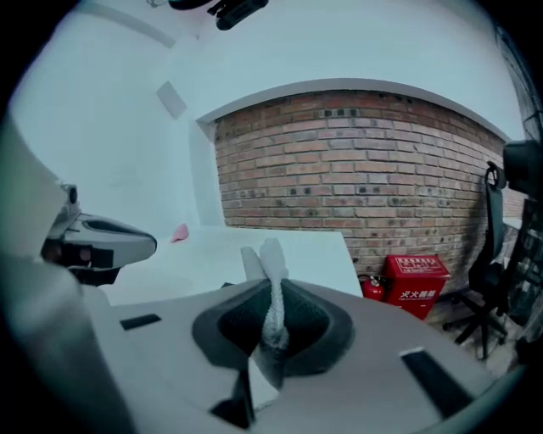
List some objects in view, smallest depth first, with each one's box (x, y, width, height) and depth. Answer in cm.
- pink object: [171, 224, 17, 19]; 51.0 cm
- red fire extinguisher: [359, 275, 26, 26]; 54.4 cm

